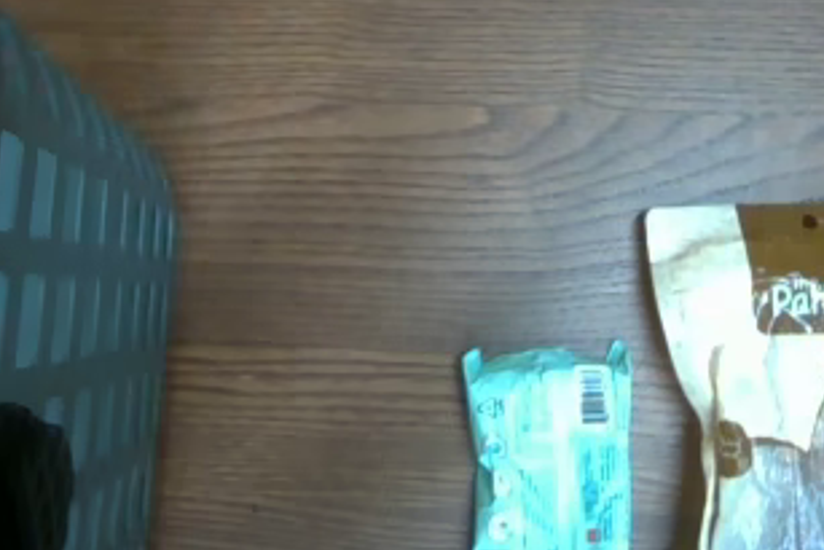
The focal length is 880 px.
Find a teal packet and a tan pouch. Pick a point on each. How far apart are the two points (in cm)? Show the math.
Teal packet: at (548, 398), depth ≈ 39.5 cm
Tan pouch: at (817, 293), depth ≈ 39.0 cm
Difference in the image plane ≈ 12.9 cm
Depth difference = 39.5 - 39.0 = 0.5 cm
Distance = √(difference in the image plane² + depth difference²) = √(12.9² + 0.5²) = 12.9 cm
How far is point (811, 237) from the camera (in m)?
0.405
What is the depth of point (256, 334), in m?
0.423
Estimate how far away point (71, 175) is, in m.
0.268
